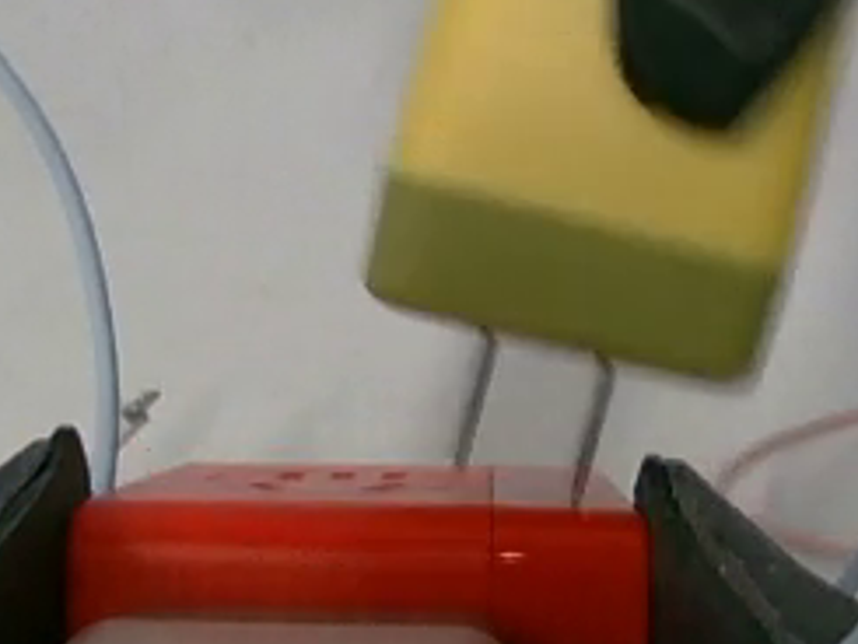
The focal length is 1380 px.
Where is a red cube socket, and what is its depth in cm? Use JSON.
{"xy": [474, 547], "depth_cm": 13.5}
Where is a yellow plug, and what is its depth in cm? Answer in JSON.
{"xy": [558, 215], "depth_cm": 13.4}
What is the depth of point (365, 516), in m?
0.137
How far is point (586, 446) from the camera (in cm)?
31.6
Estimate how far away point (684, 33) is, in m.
0.127
